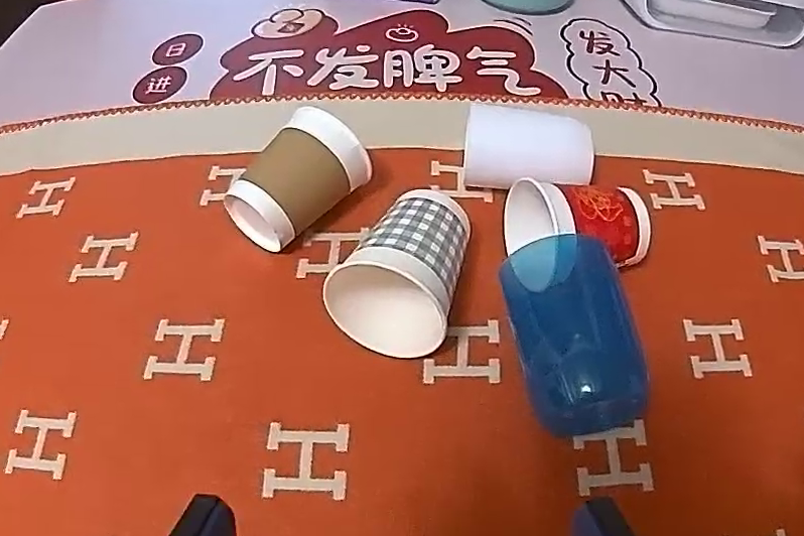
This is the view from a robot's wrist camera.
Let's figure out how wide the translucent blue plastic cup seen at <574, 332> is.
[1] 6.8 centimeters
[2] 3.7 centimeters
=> [1]
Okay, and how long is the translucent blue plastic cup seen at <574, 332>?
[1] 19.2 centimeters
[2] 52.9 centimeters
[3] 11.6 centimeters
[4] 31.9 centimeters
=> [3]
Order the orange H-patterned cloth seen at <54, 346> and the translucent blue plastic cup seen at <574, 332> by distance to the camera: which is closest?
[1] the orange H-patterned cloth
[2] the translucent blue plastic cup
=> [2]
